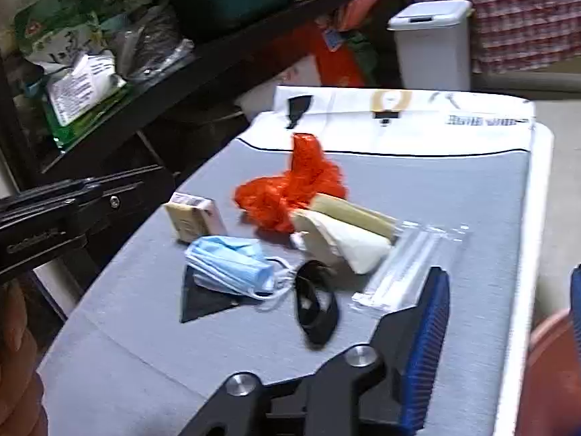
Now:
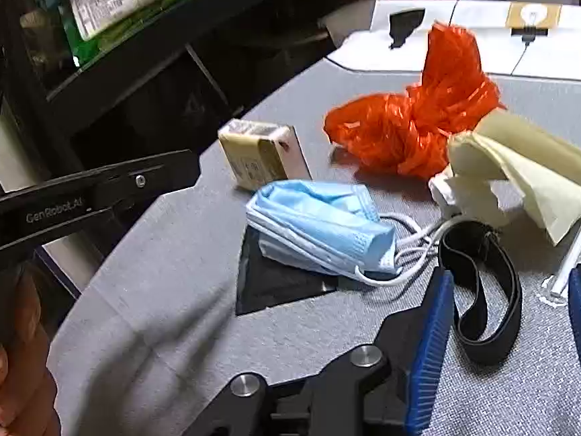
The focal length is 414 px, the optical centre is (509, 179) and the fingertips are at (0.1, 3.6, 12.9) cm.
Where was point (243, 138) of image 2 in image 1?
[181, 206]
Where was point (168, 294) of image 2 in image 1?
[133, 313]
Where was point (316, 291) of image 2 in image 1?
[228, 306]
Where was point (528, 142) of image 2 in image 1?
[344, 212]
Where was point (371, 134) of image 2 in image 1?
[261, 204]
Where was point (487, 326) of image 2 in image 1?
[315, 319]
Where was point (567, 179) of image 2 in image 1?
[373, 233]
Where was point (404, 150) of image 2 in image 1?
[280, 216]
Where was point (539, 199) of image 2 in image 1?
[344, 248]
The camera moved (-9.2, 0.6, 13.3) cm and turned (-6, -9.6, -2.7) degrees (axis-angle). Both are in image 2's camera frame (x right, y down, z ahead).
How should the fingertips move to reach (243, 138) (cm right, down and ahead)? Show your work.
Match in image 1: (181, 206)
Lens distortion: too large to triangulate
Depth by eye: about 25.0 cm
Right of the camera: about -19.0 cm
Down from the camera: about -2.9 cm
From the fingertips = (right, down, depth) - fingertips = (-19.0, -2.9, 25.0) - (0.1, 3.6, 12.9) = (-19.1, -6.5, 12.1) cm
Is that point where the fingertips would close? no
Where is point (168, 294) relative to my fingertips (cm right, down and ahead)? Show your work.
Match in image 1: (133, 313)
Lens distortion: too large to triangulate
Depth by eye: about 20.5 cm
Right of the camera: about -23.7 cm
Down from the camera: about 8.0 cm
From the fingertips = (right, down, depth) - fingertips = (-23.7, 8.0, 20.5) - (0.1, 3.6, 12.9) = (-23.8, 4.4, 7.6) cm
Is that point where the fingertips would close? no
